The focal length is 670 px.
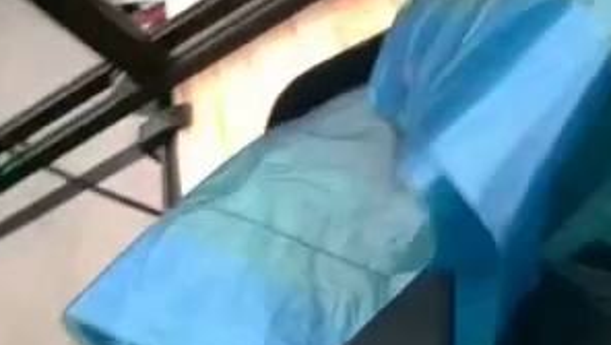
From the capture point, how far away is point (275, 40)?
63.7 centimetres

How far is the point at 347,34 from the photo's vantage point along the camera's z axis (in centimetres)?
58.5

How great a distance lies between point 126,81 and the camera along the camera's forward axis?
694 mm

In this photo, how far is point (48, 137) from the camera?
736 millimetres

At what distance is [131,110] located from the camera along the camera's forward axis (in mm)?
698

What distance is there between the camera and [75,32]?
619 mm

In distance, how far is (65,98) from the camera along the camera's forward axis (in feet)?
2.45

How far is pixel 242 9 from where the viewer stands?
2.179 ft

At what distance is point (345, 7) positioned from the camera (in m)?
0.60
